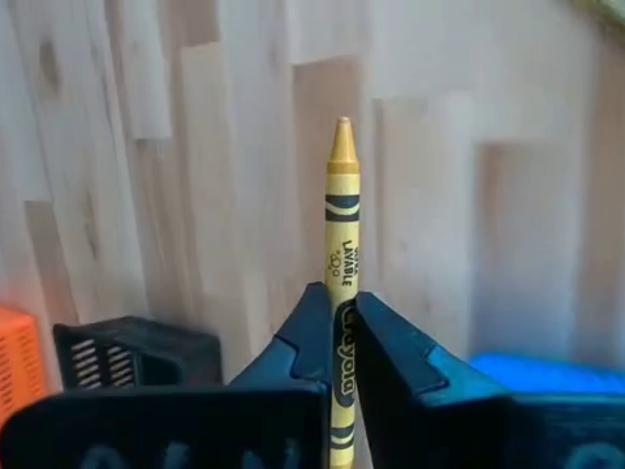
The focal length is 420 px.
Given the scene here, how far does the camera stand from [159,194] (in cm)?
28.4

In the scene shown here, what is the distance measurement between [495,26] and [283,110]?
109 mm

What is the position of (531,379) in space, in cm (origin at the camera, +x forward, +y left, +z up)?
(17.8, -9.3, -6.1)

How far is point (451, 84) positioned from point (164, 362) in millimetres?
219

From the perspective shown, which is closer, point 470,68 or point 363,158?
point 470,68

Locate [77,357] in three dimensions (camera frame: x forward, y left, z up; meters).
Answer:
(0.277, 0.155, -0.081)

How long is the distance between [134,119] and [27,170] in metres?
0.132

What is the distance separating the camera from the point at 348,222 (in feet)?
0.312

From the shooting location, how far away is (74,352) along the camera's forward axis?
10.82 inches

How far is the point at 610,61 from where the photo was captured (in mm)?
164

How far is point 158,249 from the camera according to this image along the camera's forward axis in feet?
0.972

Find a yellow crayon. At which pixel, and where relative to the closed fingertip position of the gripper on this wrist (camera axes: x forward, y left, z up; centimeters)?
(340, 272), offset (-1.3, 0.4, 1.0)

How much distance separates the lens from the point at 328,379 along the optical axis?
0.063 m

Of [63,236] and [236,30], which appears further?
[63,236]

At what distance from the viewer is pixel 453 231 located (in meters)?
0.205

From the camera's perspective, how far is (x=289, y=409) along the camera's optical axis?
0.118 ft

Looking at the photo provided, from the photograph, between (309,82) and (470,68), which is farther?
(309,82)

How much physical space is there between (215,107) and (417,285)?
0.153 meters
